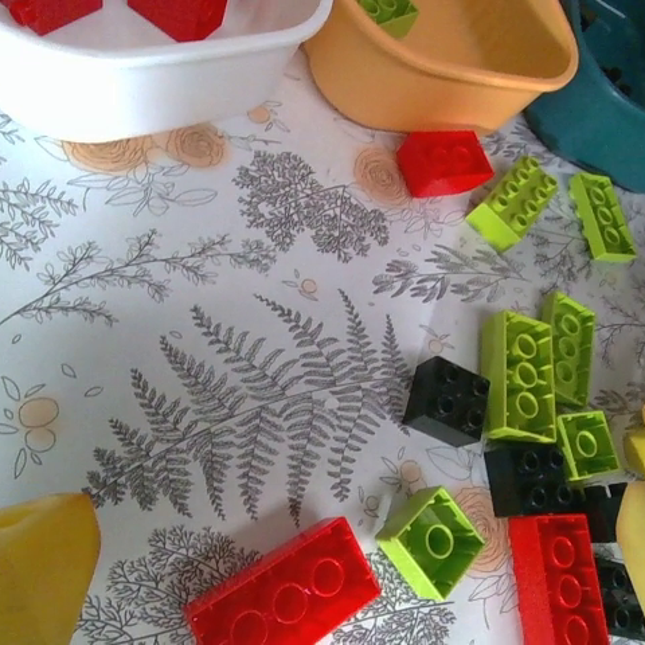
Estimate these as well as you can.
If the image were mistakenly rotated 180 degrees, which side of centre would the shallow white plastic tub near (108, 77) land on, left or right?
right
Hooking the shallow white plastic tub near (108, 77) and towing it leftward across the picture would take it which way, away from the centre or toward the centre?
away from the centre
